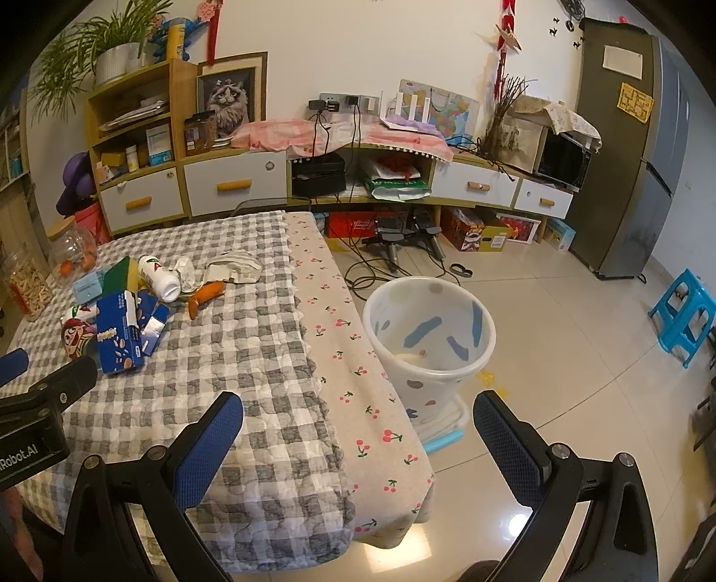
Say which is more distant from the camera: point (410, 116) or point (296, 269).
point (410, 116)

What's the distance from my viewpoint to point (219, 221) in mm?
518

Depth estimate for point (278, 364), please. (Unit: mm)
279

